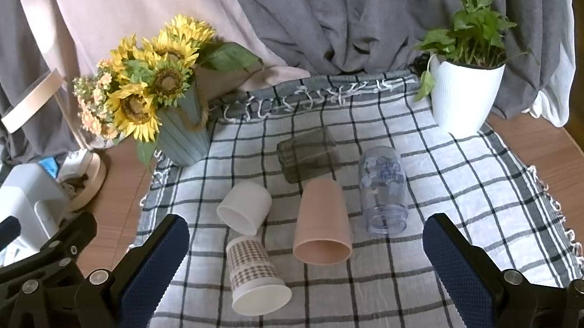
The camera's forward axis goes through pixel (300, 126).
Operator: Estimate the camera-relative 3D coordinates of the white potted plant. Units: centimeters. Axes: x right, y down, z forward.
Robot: [26.9, -6.7, 42.2]
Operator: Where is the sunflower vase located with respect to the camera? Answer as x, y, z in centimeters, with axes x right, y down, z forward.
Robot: [-22.6, -0.5, 49.8]
